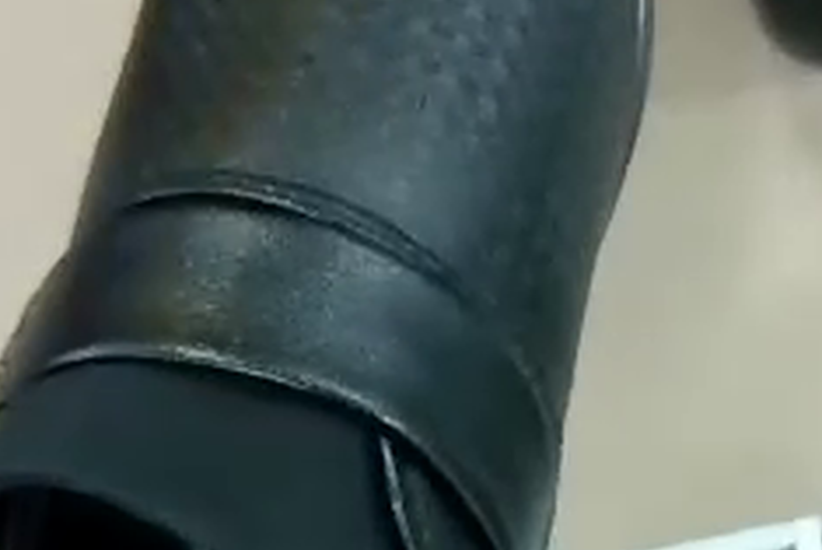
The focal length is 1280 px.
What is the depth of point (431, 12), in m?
0.156
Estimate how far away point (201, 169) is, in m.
0.145
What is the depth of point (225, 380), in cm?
13.0
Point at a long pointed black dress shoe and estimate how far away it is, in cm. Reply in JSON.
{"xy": [253, 530], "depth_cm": 12.5}
